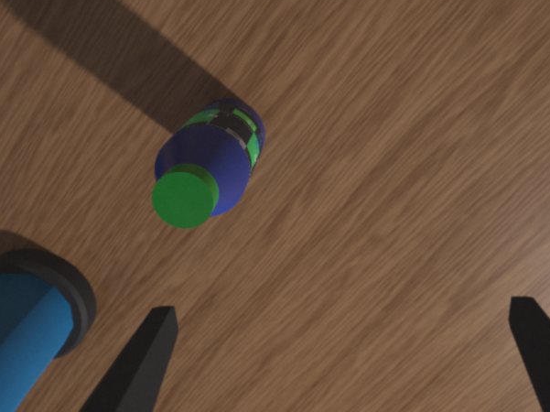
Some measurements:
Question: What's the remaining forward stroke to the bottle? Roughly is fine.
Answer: 17 cm

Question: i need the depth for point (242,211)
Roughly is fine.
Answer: 40 cm

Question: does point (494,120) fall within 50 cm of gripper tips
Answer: yes

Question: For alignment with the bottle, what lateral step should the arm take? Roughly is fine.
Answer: left by 7 cm

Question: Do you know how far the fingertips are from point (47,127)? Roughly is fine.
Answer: 34 cm

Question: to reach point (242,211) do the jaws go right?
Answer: no

